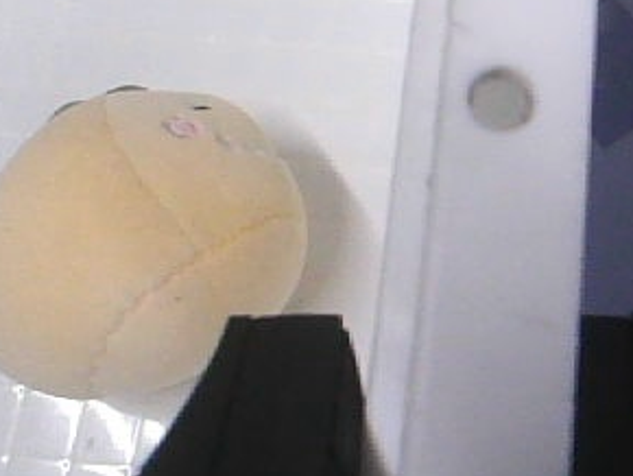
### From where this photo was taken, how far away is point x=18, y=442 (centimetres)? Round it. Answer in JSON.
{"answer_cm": 33}

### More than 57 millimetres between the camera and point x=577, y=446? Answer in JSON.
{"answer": true}

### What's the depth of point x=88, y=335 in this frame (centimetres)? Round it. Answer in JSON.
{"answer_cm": 28}

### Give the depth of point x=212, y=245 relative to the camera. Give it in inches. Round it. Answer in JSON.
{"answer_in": 11}

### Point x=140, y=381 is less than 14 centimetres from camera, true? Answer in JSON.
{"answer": false}

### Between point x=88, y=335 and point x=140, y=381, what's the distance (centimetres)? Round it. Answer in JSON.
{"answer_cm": 2}

